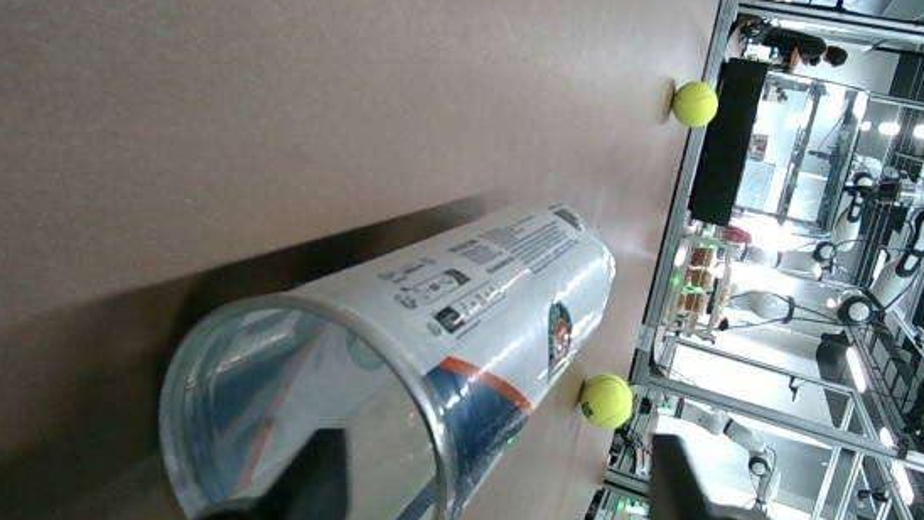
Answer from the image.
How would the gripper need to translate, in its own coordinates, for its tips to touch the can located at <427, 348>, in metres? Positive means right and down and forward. (-0.017, -0.035, -0.004)
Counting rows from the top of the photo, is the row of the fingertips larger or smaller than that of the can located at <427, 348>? larger
